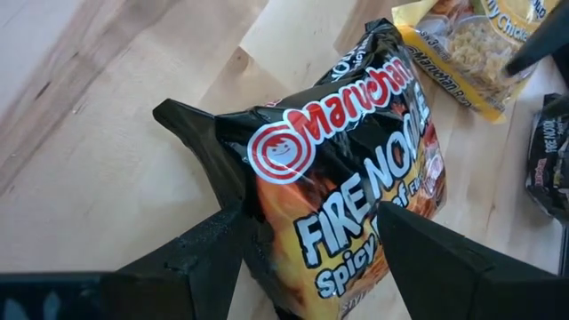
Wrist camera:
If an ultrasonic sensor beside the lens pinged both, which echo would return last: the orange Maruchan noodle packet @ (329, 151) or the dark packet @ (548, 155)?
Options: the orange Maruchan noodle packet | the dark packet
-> the dark packet
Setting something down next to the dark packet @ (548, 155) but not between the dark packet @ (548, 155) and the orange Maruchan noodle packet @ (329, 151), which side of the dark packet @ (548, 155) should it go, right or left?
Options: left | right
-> right
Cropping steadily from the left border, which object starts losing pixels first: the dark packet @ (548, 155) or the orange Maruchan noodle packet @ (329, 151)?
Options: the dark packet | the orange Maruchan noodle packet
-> the orange Maruchan noodle packet
